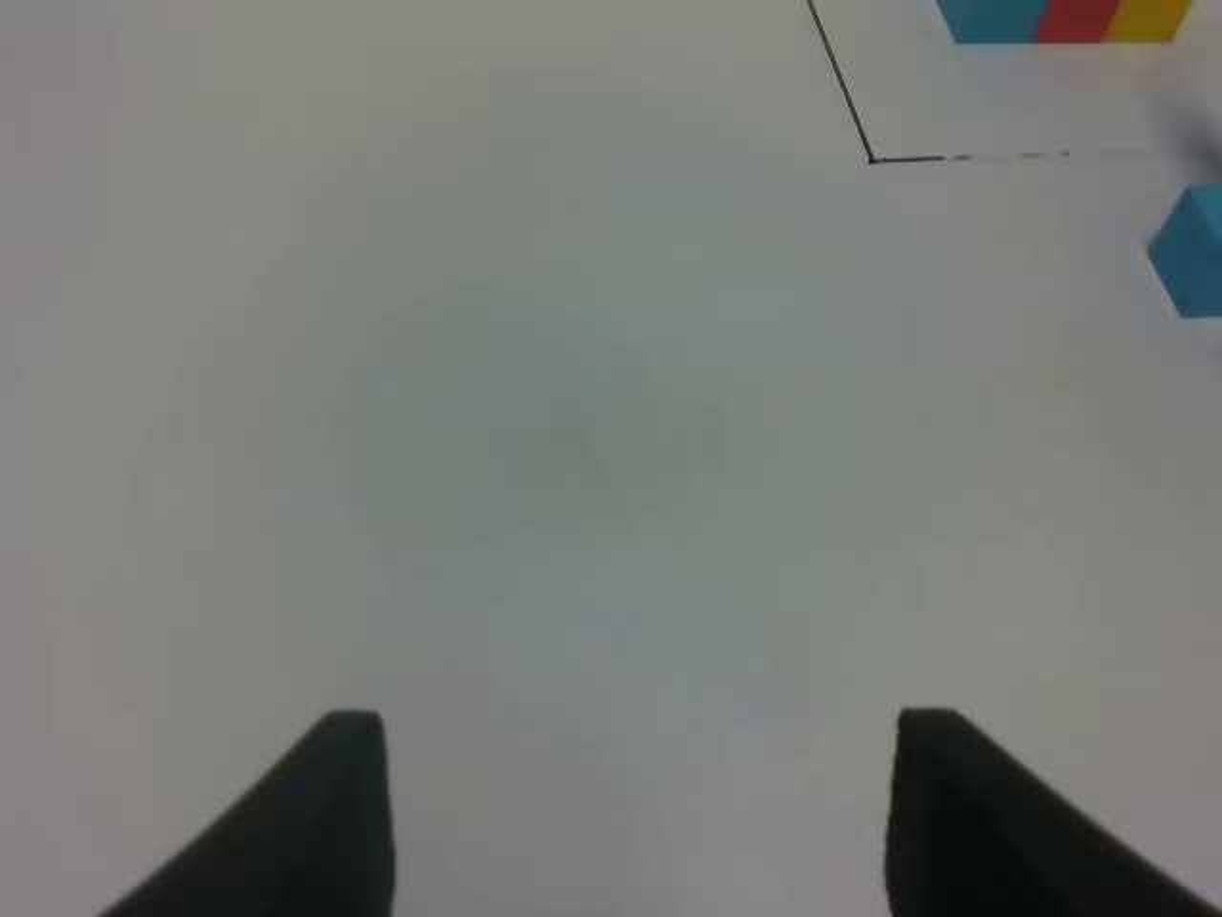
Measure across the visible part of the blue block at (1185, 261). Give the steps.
Actual size ≈ 5.3 cm
Endpoints: (1185, 191), (1185, 316)
Size in the image = 316 − 191 = 125 px
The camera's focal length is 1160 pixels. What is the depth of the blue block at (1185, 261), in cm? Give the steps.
Distance = focal length × actual size ÷ size in the image = 1160 × 5.3 ÷ 125 = 49.2 cm
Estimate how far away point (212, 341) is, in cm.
45.4
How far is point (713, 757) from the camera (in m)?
0.37
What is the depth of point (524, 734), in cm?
37.0
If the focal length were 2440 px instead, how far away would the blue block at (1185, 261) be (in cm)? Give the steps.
Distance = focal length × actual size ÷ size in the image = 2440 × 5.3 ÷ 125 = 103.5 cm
